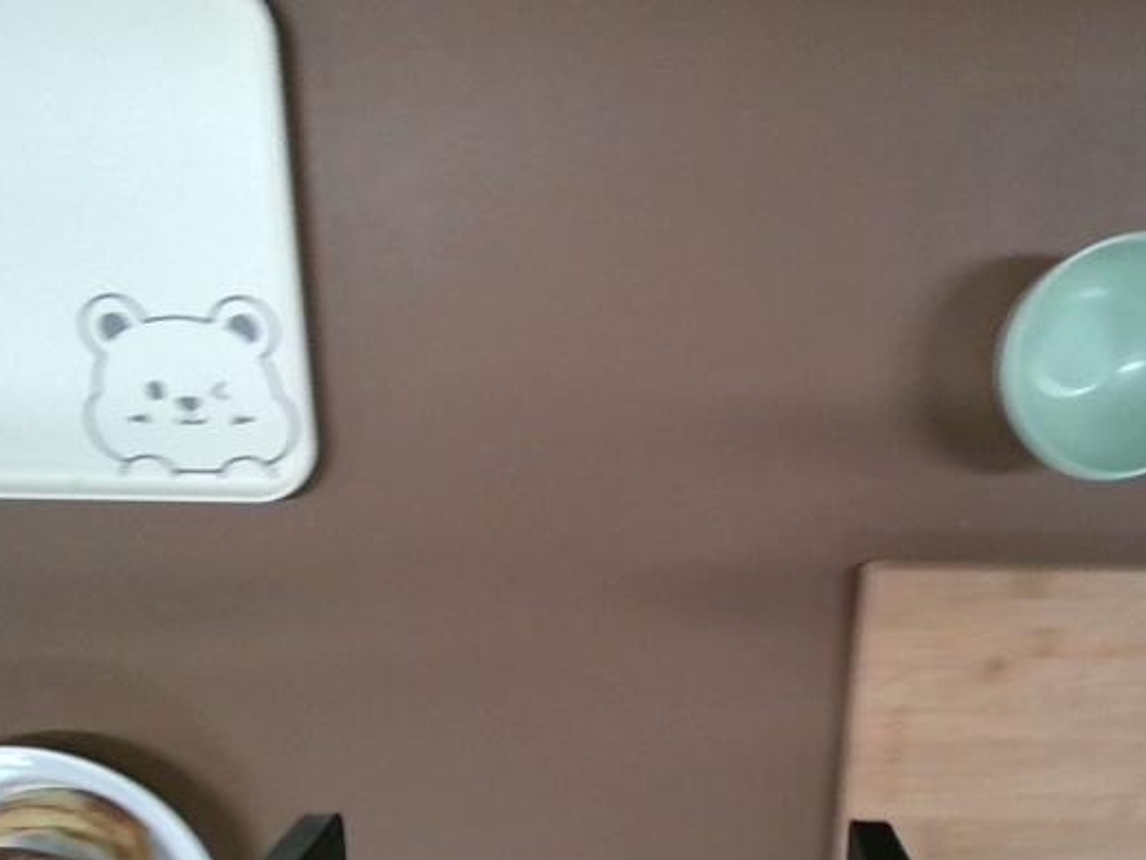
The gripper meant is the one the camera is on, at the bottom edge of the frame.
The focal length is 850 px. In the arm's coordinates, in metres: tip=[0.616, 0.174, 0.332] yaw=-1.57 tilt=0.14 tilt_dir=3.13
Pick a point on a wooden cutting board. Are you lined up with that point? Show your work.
Wooden cutting board: at (1023, 742)
Where the gripper would land: (636, 484)
Offset right in the image ≈ 0.237 m
Offset up in the image ≈ -0.163 m
Image right, in the arm's axes = (cos(yaw), sin(yaw)) = (cos(-1.57), sin(-1.57)) = (0.001, -1.000)
Image up, in the arm's axes = (-sin(yaw), cos(yaw)) = (1.000, 0.001)
Move = offset right × image right + offset up × image up = 0.237 × (0.001, -1.000) + (-0.163) × (1.000, 0.001) = (-0.163, -0.237) m
Goal = tip + move = (0.616, 0.174) + (-0.163, -0.237) = (0.453, -0.063) m
Distance to move = √((-0.163)² + (-0.237)²) = 0.288 m
Lined up (within 0.02 m)? 0.288 ≥ 0.02, so no
